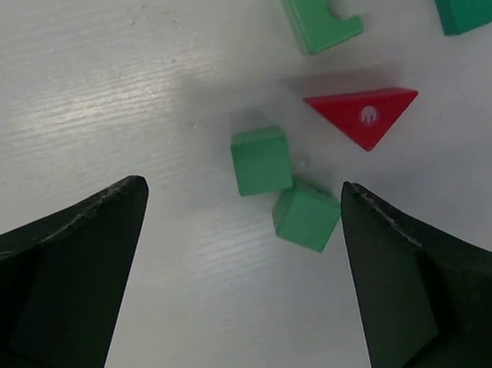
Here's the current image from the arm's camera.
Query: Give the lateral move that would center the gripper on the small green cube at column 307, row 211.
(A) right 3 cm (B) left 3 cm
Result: A
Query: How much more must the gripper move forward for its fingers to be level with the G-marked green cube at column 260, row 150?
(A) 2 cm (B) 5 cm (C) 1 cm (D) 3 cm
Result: B
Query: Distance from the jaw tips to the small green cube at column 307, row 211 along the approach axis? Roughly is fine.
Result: 3 cm
